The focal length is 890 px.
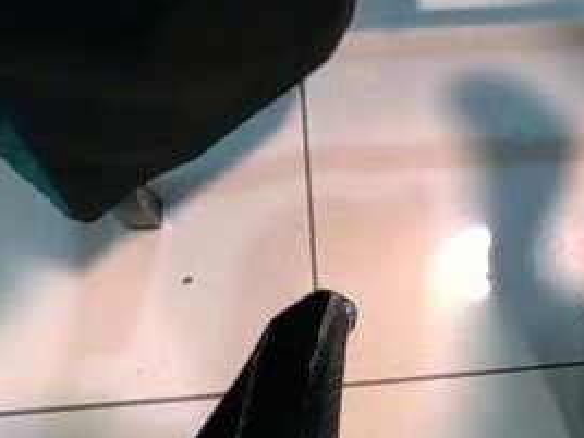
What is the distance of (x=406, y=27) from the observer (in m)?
0.758

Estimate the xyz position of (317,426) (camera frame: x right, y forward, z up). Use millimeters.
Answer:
(2, 82, -19)

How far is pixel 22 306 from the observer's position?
0.709 metres

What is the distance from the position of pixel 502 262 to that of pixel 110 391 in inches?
12.57

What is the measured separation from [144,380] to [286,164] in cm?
20.0

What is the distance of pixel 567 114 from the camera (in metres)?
0.740

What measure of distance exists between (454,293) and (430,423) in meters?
0.105

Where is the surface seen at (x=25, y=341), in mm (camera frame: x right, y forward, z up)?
(-199, 704, -91)

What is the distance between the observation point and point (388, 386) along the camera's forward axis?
2.258 feet

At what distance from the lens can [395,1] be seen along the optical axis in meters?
0.764

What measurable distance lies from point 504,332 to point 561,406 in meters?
0.073

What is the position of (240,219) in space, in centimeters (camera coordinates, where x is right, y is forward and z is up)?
(-4.0, 72.0, 0.1)

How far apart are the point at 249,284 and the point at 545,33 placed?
0.336 m

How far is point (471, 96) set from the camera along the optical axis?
2.443 ft

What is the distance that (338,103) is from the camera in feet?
2.434

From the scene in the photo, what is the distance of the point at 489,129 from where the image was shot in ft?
2.421

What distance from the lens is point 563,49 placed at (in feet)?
2.473

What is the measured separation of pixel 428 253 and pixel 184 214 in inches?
7.72
